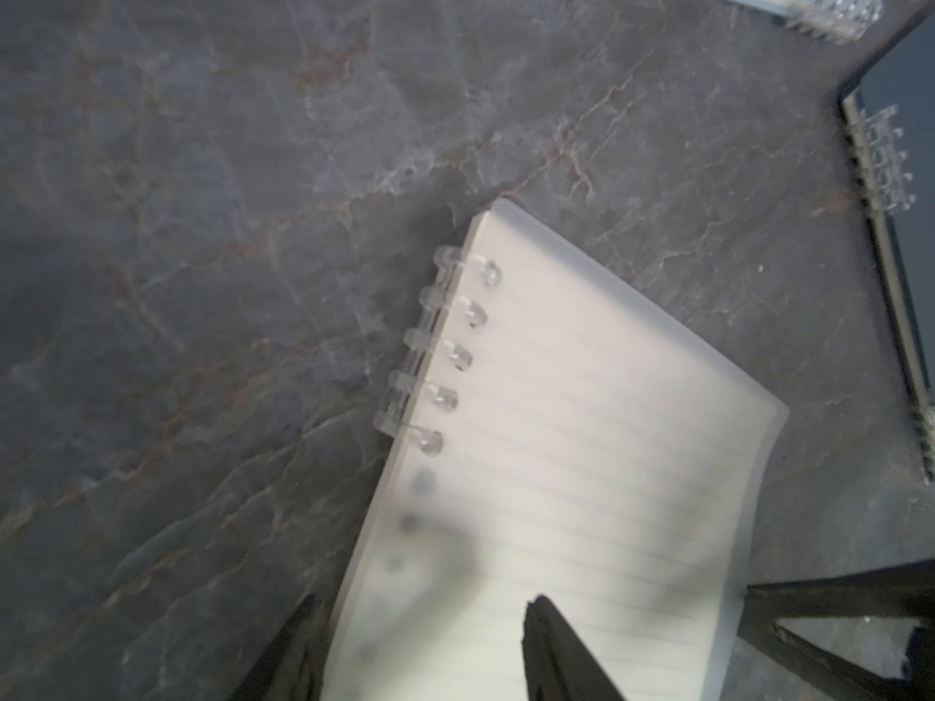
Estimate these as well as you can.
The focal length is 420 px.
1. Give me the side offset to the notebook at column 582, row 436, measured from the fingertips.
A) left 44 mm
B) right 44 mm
B
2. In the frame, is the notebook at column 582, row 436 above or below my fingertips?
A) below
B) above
B
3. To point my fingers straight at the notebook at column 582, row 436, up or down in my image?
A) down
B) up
B
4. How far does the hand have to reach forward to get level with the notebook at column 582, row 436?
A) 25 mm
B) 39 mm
B
